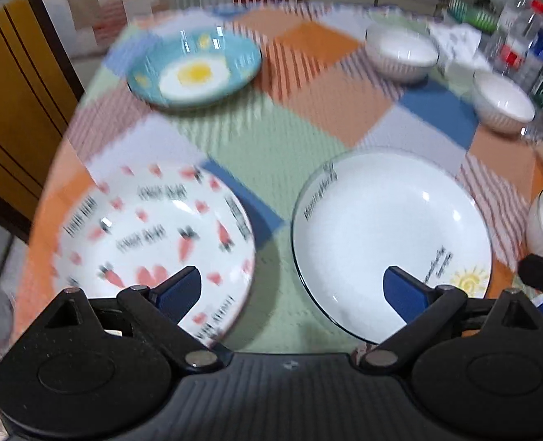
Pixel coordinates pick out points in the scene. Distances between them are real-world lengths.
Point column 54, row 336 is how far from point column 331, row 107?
Looks like 15.2 inches.
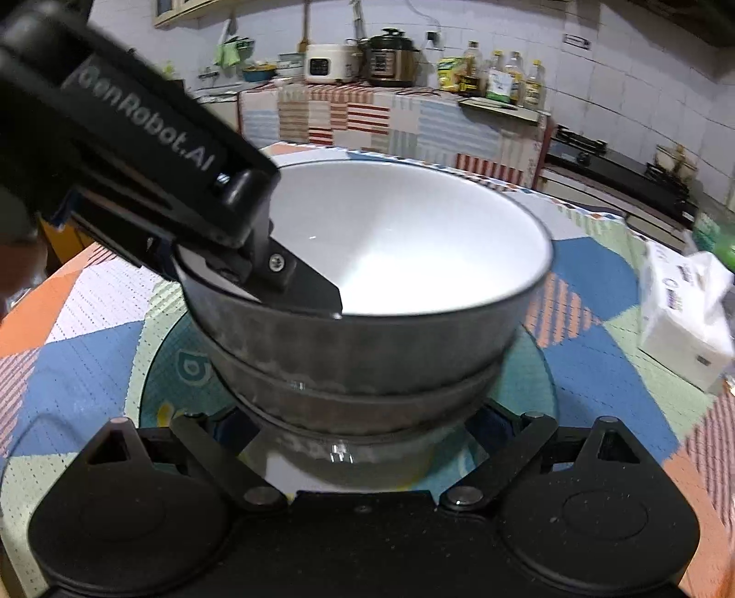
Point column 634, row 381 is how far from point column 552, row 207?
Looks like 11.4 inches.
